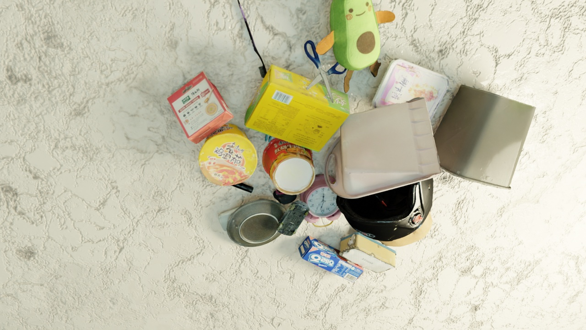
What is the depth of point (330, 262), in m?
1.25
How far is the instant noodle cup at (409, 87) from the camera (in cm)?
107.3
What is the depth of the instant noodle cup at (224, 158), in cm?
103.5
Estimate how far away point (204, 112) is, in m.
0.97
